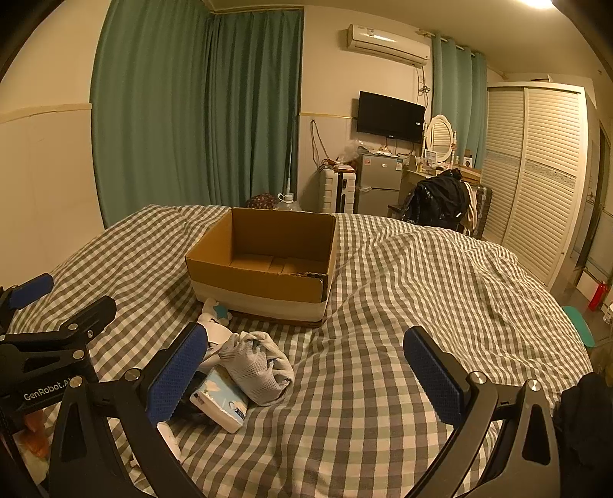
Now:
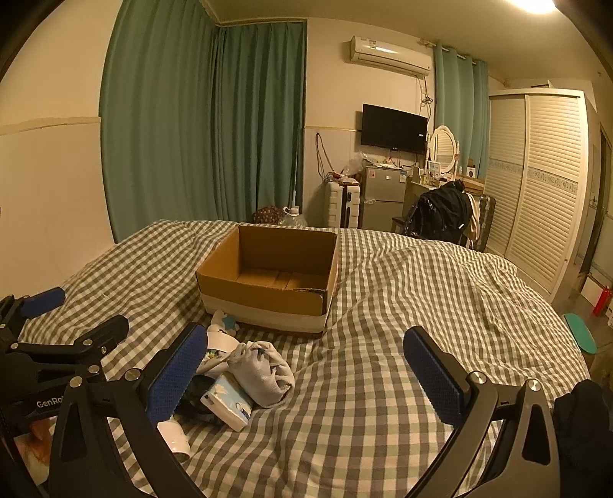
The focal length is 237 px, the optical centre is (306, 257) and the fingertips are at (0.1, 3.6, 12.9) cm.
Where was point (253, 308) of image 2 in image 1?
[247, 295]
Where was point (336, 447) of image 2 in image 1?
[345, 453]
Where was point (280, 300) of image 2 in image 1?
[276, 286]
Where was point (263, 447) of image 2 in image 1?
[262, 452]
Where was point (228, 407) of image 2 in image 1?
[220, 406]
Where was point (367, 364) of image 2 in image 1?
[374, 356]
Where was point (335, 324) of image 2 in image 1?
[336, 312]
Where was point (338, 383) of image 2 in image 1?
[343, 378]
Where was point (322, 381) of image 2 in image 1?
[324, 376]
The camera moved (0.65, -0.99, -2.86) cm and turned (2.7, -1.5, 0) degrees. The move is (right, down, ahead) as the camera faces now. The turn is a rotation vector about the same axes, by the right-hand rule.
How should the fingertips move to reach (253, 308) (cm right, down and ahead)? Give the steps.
Match in image 1: (247, 295)
Lens distortion: small
Without the rotation = (247, 295) rotated by (-2.7, 1.5, 0) degrees = (253, 306)
Disparity in y = 306 - 308 = -2 px, too small to triangulate
Depth: about 36.3 cm
Right of the camera: about -8.3 cm
Down from the camera: about 8.0 cm
Offset = (right, down, depth) - fingertips = (-8.3, 8.0, 36.3) - (0.1, 3.6, 12.9) = (-8.4, 4.4, 23.4) cm
If I closed now, would that point be between the fingertips? no
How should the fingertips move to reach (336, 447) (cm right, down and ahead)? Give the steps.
Match in image 1: (345, 453)
Lens distortion: significant, but it mostly cancels in the depth
Without the rotation = (345, 453) rotated by (-2.7, 1.5, 0) degrees = (353, 474)
Disparity in y = 474 - 447 = 27 px
Pixels from centre = 474 - 257 = 217 px
Depth = (focal length * move down - pixels from centre * move ahead) / disparity = (237 * (-0.99) - 217 * (-2.86)) / 27 = (-234.63 - (-620.62)) / 27 = 385.99 / 27 = 14.3 cm
Right of the camera: about 2.4 cm
Down from the camera: about 15.1 cm
Offset = (right, down, depth) - fingertips = (2.4, 15.1, 14.3) - (0.1, 3.6, 12.9) = (2.3, 11.5, 1.4) cm
If I closed now, would that point be between the fingertips? no
